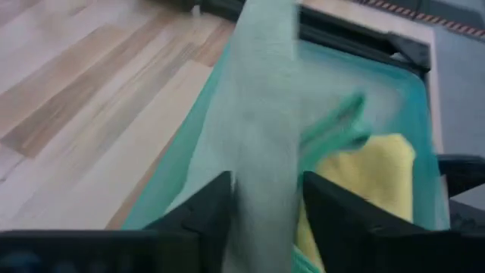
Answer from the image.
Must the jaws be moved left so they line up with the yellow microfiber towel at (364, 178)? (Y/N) N
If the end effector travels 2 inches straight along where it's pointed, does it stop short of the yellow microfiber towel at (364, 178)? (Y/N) Y
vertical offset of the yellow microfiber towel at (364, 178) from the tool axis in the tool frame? down: 1.3 inches
